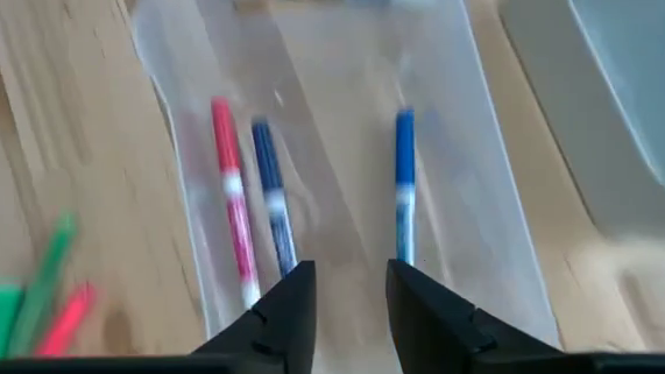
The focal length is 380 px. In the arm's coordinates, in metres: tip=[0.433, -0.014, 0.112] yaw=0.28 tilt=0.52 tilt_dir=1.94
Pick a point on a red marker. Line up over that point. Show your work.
Red marker: at (232, 192)
Going straight down, the gripper lands at: (348, 272)
Offset right in the image ≈ -0.065 m
Offset up in the image ≈ 0.045 m
Image right, in the arm's axes = (cos(yaw), sin(yaw)) = (cos(0.28), sin(0.28)) = (0.961, 0.276)
Image up, in the arm's axes = (-sin(yaw), cos(yaw)) = (-0.276, 0.961)
Move = offset right × image right + offset up × image up = -0.065 × (0.961, 0.276) + 0.045 × (-0.276, 0.961) = (-0.075, 0.025) m
Target = tip + move = (0.433, -0.014) + (-0.075, 0.025) = (0.358, 0.011) m
Length of the move = √((-0.075)² + 0.025²) = 0.079 m
Lined up already (within 0.02 m)? 0.079 ≥ 0.02, so no
